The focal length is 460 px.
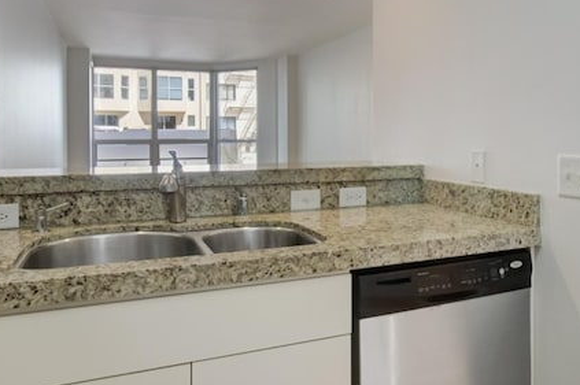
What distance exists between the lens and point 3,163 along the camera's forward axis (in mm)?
2810

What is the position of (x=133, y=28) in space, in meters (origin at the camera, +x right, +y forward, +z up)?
(-1.79, 5.18, 1.89)

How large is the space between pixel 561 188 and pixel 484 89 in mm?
436

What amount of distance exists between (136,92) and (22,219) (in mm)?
6628

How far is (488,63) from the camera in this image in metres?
1.51

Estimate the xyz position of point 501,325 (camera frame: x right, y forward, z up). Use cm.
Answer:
(63, 137, -39)

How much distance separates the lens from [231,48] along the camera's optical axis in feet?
20.9

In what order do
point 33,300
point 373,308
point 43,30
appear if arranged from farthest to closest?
point 43,30
point 373,308
point 33,300

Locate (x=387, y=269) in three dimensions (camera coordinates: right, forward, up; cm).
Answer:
(26, 122, -20)

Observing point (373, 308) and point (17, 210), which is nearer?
point (373, 308)

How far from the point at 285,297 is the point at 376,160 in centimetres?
127

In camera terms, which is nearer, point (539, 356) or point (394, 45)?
point (539, 356)

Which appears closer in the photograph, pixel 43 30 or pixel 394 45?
pixel 394 45

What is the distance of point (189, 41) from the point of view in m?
5.88

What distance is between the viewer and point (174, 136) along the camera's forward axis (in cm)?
789

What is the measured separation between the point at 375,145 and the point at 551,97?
1036mm

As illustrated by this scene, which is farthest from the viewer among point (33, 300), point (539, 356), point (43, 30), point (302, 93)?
point (302, 93)

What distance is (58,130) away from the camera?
17.8ft

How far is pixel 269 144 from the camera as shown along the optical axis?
755 cm

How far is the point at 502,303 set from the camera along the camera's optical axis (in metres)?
1.37

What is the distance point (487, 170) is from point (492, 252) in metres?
0.34

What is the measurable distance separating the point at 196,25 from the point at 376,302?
4532 millimetres

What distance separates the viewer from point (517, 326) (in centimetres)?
140
